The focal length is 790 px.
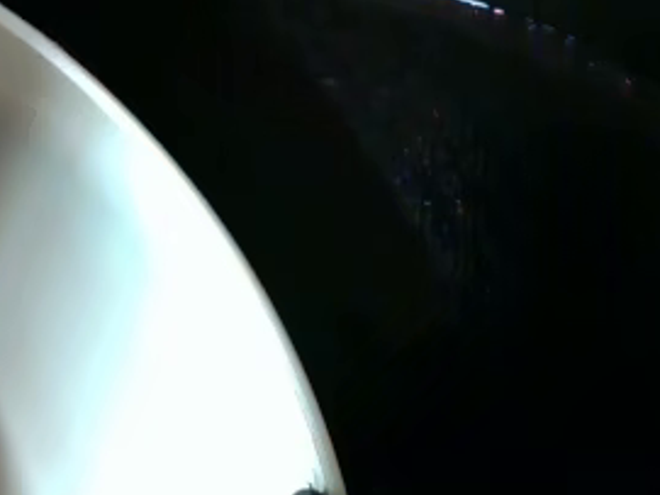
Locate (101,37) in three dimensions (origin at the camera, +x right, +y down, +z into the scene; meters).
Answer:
(-0.032, -0.029, 0.110)

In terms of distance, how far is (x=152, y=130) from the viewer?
0.108 metres

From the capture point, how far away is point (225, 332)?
0.101 metres

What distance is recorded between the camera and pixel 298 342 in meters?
0.106

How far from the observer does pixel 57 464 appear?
4.34 inches

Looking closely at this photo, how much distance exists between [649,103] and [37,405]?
0.296 ft

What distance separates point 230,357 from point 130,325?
1.5 centimetres

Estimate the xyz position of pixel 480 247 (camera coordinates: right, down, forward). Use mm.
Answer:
(19, 0, 100)

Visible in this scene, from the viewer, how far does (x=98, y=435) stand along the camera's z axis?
108mm

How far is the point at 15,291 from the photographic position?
111 mm

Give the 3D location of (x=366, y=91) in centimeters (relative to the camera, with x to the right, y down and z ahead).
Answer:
(0.5, -2.0, 10.3)

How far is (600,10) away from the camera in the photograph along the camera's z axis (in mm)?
90

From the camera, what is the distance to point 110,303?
0.106 meters

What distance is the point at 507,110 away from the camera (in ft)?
0.324

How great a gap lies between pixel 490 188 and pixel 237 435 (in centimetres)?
4.5

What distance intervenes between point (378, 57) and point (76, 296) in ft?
0.170

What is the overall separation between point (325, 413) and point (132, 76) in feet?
0.173

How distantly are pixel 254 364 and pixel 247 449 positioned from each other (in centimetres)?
1.1
